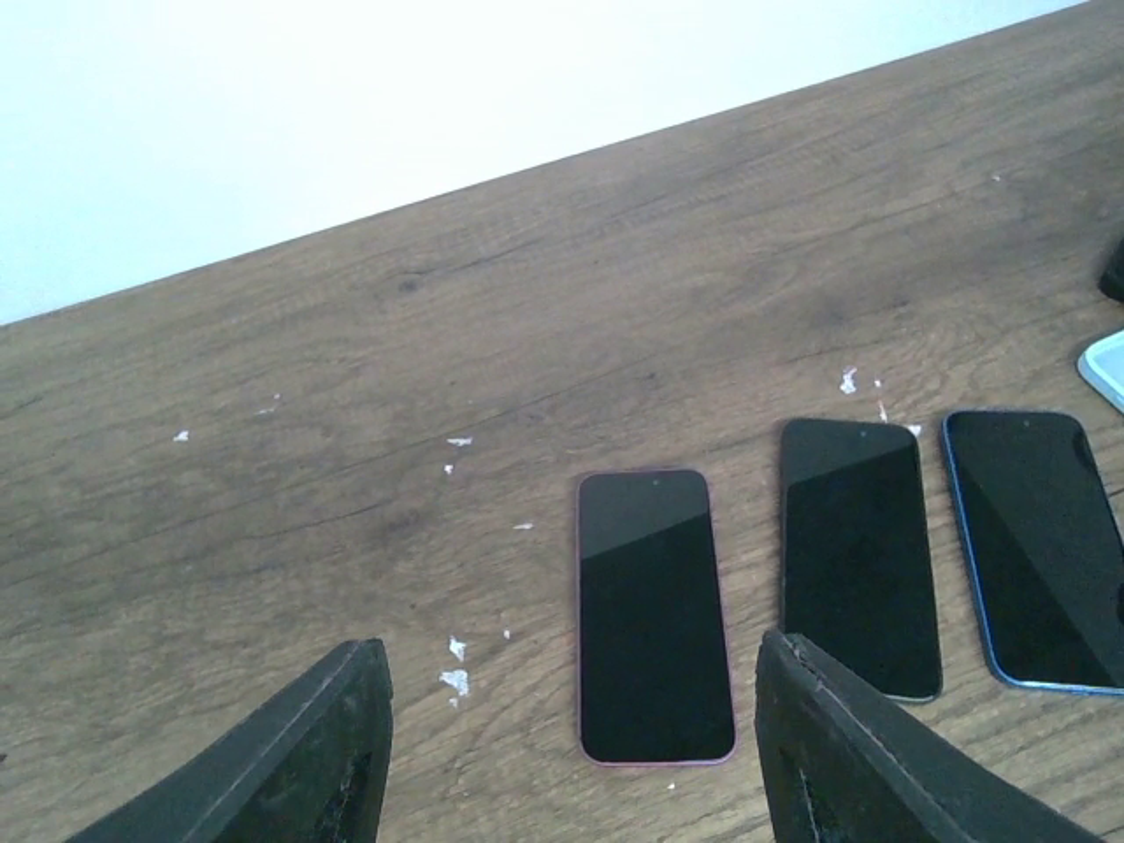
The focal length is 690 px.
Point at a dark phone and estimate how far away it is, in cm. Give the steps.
Position in the image: (1040, 534)
Endpoints: (1016, 411), (1071, 688)
Size in the image = sqrt((1071 - 1016)^2 + (688 - 411)^2) = 282 px
Real size ≈ 14.6 cm
Depth = focal length * real size / size in the image = 690 * 14.6 / 282 = 35.7 cm
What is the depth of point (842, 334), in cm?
42.9
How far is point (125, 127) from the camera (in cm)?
44.2
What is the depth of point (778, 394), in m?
0.41
